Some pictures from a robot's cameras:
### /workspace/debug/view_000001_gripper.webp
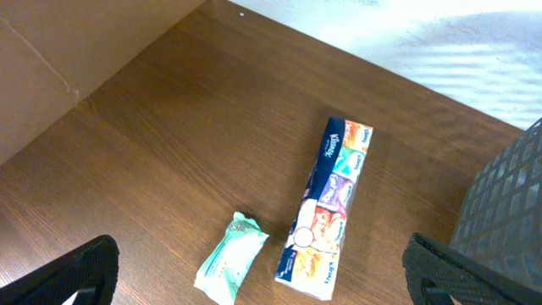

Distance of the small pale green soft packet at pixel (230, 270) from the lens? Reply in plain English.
The estimated depth of the small pale green soft packet at pixel (230, 270) from the camera is 37.7 centimetres.
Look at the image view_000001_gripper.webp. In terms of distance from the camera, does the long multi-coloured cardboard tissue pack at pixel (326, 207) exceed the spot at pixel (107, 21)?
no
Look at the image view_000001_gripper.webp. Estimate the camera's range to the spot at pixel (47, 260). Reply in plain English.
In camera coordinates, the spot at pixel (47, 260) has a depth of 41.5 centimetres.
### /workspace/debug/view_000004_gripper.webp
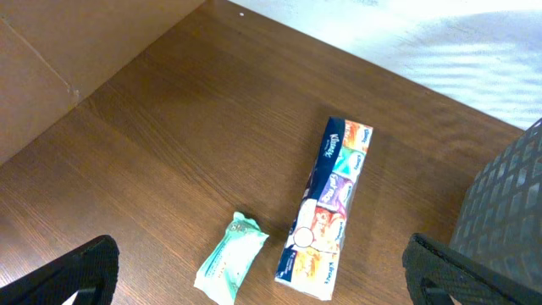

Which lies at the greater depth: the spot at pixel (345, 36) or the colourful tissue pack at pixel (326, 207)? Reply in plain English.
Between the spot at pixel (345, 36) and the colourful tissue pack at pixel (326, 207), the greater distance from the camera belongs to the spot at pixel (345, 36).
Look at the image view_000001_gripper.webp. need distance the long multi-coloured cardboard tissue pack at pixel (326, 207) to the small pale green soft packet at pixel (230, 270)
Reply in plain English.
The small pale green soft packet at pixel (230, 270) lies at a distance from the long multi-coloured cardboard tissue pack at pixel (326, 207) of about 15.7 centimetres.
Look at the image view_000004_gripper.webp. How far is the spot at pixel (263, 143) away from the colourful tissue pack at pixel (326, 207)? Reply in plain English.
The distance separating the spot at pixel (263, 143) and the colourful tissue pack at pixel (326, 207) is roughly 17.7 centimetres.
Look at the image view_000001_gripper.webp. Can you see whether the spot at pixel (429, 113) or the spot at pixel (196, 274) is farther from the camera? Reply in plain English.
Of the spot at pixel (429, 113) and the spot at pixel (196, 274), the camera is farther from the spot at pixel (429, 113).
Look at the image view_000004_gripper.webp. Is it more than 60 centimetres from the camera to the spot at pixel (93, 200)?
no
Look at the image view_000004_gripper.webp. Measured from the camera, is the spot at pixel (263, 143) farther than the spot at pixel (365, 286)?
yes
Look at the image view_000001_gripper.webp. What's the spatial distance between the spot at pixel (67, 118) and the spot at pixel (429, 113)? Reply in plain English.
From the spot at pixel (67, 118) to the spot at pixel (429, 113) it is 70.9 centimetres.
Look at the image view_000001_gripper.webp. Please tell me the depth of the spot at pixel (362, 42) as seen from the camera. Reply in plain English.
From the lens, the spot at pixel (362, 42) is about 56.8 centimetres away.
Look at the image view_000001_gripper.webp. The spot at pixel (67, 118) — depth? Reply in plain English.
The estimated depth of the spot at pixel (67, 118) from the camera is 53.8 centimetres.
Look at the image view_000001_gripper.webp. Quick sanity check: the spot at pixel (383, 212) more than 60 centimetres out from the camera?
no
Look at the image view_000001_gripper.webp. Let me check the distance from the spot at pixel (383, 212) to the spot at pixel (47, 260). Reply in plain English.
In the real scene, the spot at pixel (383, 212) and the spot at pixel (47, 260) are separated by 52.5 centimetres, point to point.
